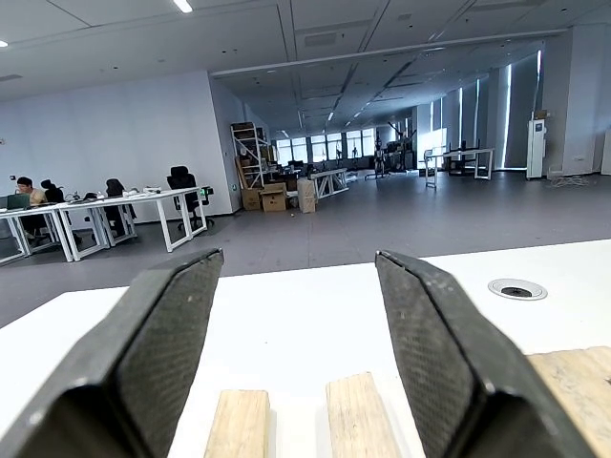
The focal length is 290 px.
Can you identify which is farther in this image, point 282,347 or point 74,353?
point 282,347

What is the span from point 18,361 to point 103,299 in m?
0.144

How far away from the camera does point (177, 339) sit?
0.070 meters

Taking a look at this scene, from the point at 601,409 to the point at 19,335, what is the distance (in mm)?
586

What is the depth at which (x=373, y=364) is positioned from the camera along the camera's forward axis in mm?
256

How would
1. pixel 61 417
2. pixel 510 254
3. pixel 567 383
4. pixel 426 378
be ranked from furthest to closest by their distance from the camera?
1. pixel 510 254
2. pixel 567 383
3. pixel 426 378
4. pixel 61 417

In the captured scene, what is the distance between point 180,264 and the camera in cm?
7.6

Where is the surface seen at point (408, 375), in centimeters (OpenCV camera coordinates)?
(2.6, 3.4, 7.4)

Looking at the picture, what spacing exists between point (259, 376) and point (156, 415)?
0.213m

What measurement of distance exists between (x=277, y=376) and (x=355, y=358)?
0.073 metres

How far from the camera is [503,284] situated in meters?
0.365

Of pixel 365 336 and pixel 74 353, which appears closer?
pixel 74 353

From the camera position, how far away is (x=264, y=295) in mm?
410

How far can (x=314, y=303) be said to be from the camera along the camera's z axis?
37.1 cm

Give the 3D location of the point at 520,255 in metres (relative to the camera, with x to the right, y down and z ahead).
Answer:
(0.331, 0.017, 0.445)

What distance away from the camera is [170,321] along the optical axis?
0.067m

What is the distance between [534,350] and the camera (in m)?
0.250

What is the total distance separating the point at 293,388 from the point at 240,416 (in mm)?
58

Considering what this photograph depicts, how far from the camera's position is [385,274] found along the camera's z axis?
9.0cm

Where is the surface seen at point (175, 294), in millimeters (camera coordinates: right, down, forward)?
(-31, 12, 69)

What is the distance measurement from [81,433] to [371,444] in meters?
0.159

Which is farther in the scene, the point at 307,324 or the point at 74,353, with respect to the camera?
the point at 307,324

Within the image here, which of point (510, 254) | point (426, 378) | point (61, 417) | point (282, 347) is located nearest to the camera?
point (61, 417)
